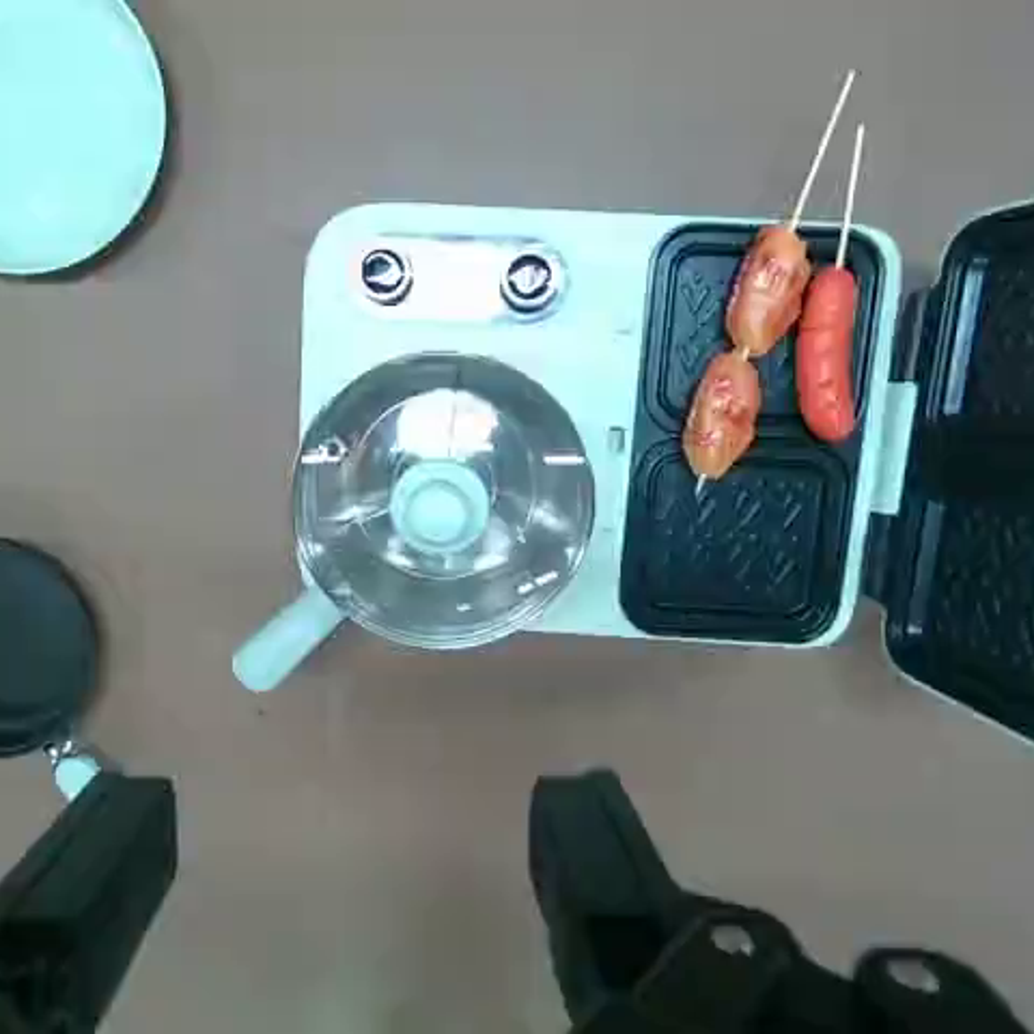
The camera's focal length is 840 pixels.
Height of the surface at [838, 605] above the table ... 5 centimeters
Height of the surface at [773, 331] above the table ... 7 centimeters
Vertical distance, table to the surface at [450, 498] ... 17 centimeters
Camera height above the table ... 57 centimeters
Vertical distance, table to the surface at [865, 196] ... 0 centimeters
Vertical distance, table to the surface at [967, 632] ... 12 centimeters
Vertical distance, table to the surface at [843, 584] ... 5 centimeters
